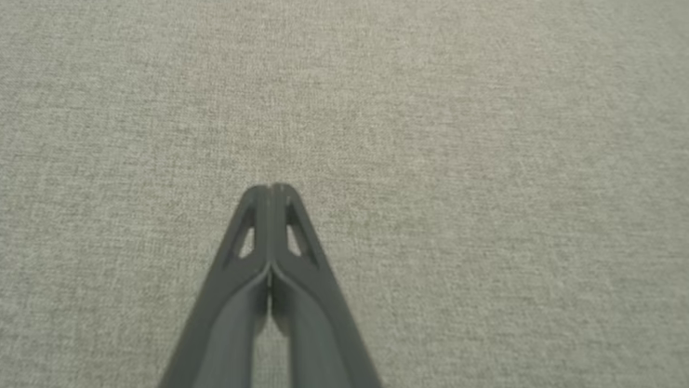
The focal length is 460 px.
Tell me the depth offset from the spot at <276, 176> to the spot at <500, 80>. Use inches. Roughly is fine. Reply in plain English.
Answer:
Just about 2 inches.
From the camera, how far is the spot at <340, 31>? Use inches. Roughly is fine. Reply in plain English.
Answer:
Close to 9 inches.
Could you estimate how far the spot at <491, 74> is from the camera? Use inches. Roughly is fine. Reply in plain English.
Answer:
It's about 9 inches away.
quick q: the spot at <336, 231> under 10 inches from the cam?
Answer:
yes
How far off is the spot at <34, 327> from the spot at <276, 176>? Use inches. Roughly is fine. Reply in plain English.
Answer:
Somewhere around 3 inches.
how far apart the spot at <500, 80> and the spot at <214, 43>
Use inches. Roughly is fine. Reply in plain English.
Answer:
Best guess: 5 inches.
